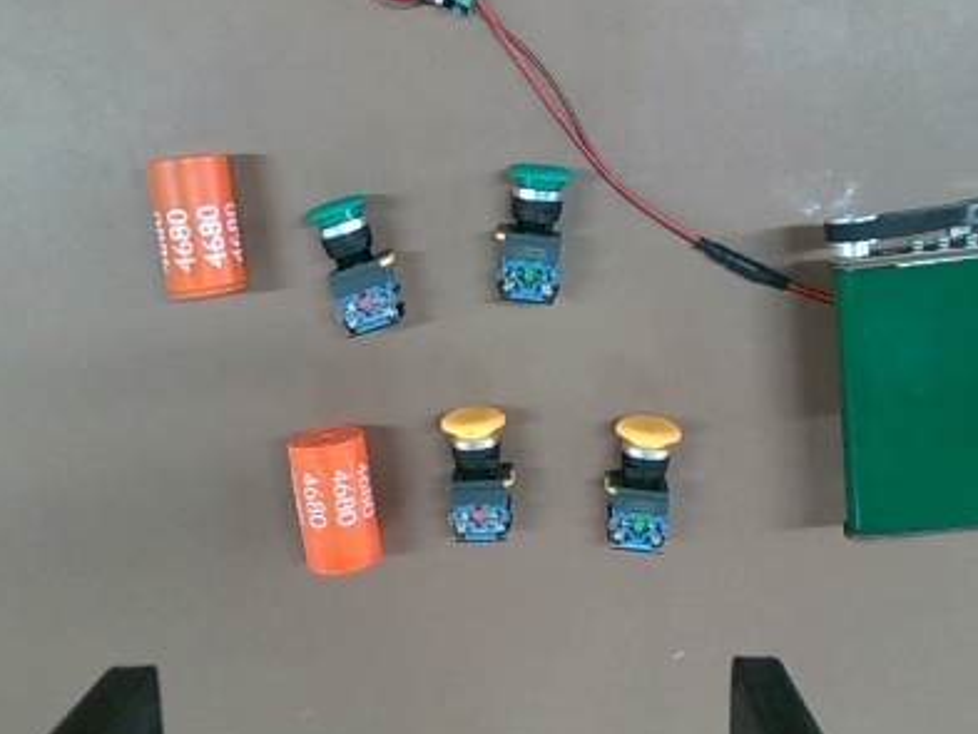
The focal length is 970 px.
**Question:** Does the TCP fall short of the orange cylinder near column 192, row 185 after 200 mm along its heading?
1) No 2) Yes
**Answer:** 2

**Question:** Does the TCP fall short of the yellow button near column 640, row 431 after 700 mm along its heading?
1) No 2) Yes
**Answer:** 1

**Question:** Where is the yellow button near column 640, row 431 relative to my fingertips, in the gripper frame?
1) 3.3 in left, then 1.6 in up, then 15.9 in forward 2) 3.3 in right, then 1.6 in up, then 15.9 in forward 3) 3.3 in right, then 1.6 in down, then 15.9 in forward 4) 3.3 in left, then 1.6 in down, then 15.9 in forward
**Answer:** 3

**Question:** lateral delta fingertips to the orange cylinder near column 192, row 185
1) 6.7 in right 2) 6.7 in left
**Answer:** 2

